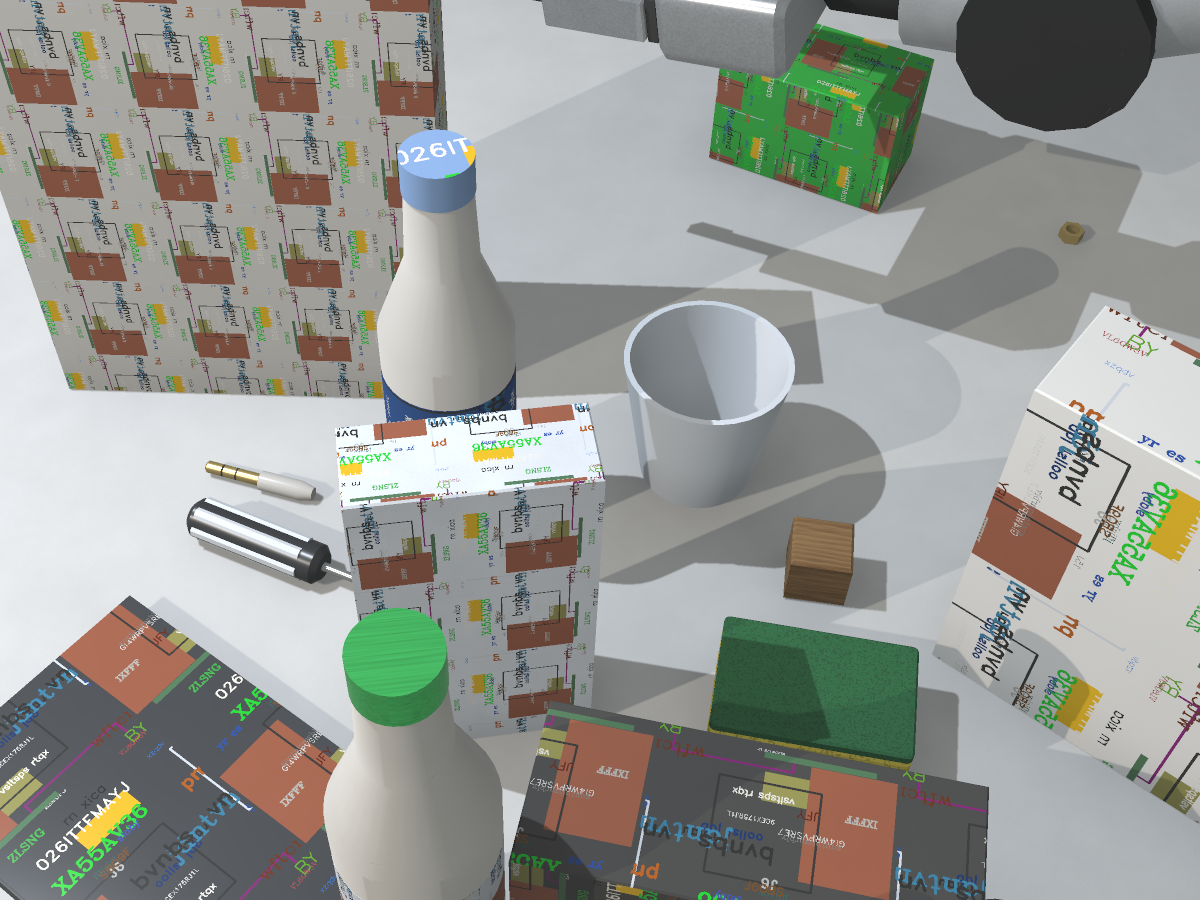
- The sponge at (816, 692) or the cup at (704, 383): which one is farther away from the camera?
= cup
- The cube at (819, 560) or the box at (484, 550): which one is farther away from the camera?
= cube
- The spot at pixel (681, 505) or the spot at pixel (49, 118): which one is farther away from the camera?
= spot at pixel (681, 505)
